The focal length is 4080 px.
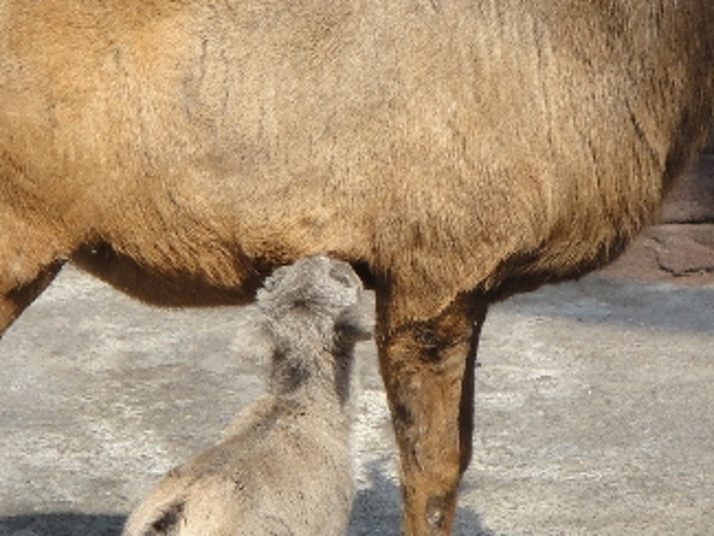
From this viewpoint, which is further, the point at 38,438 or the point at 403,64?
the point at 38,438

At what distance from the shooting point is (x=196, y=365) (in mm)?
15518

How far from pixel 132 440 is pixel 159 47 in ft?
14.6

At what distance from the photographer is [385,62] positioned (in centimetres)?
1023

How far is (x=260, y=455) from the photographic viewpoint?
900 centimetres

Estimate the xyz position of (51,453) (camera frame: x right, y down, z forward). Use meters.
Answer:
(-1.05, 0.64, 14.11)

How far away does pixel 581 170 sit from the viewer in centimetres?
1043

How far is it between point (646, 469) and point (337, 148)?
4.14 meters

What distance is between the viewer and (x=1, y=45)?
9.74 m

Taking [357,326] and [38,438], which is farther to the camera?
[38,438]

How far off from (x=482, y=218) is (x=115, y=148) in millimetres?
947

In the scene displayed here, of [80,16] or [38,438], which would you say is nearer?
[80,16]

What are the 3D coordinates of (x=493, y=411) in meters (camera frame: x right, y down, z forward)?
(0.51, 0.53, 15.14)

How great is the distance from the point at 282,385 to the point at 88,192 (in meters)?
0.82

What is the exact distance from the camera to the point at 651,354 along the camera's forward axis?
16209mm

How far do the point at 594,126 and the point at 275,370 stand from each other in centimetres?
142

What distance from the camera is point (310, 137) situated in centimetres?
1011

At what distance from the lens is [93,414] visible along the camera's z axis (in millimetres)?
14729

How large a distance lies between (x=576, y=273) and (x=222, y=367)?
4.81m

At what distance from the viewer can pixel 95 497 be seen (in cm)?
1349

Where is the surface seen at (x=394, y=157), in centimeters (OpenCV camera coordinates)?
(9, -27, 1011)
